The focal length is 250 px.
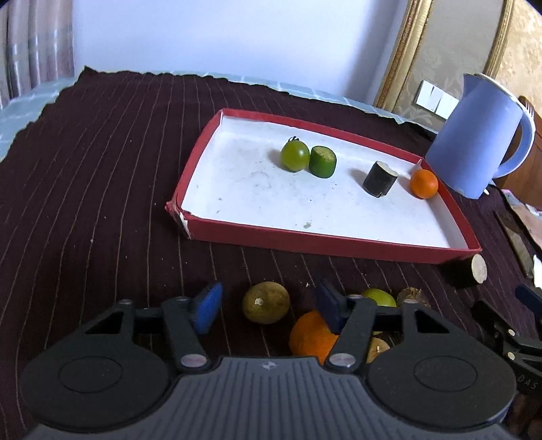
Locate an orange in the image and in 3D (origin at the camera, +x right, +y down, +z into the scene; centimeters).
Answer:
[311, 335], at (2.4, 6.2, 13.3)

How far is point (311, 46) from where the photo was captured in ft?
2.197

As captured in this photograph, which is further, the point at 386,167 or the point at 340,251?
the point at 386,167

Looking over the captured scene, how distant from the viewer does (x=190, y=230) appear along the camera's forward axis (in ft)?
0.580

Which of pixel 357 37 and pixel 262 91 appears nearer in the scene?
pixel 262 91

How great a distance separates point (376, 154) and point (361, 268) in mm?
206

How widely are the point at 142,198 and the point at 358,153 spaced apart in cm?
28.4

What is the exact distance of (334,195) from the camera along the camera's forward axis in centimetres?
27.0

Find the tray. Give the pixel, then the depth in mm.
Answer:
(305, 238), 185 mm

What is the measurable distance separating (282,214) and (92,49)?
3.518 ft

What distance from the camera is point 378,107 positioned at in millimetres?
689

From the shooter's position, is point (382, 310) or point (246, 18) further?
point (246, 18)

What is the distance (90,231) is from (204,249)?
102 millimetres

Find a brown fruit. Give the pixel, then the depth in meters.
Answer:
(266, 302), 0.148 meters

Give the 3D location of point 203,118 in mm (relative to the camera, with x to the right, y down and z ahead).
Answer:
(-95, -155, 337)

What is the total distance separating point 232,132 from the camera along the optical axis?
30.9cm

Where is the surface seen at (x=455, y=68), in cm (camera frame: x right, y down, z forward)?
(60.8, -51.2, 53.3)

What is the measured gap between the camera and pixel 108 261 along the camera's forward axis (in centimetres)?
16.1

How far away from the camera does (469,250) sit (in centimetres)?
20.9

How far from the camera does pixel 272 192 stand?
0.251 metres
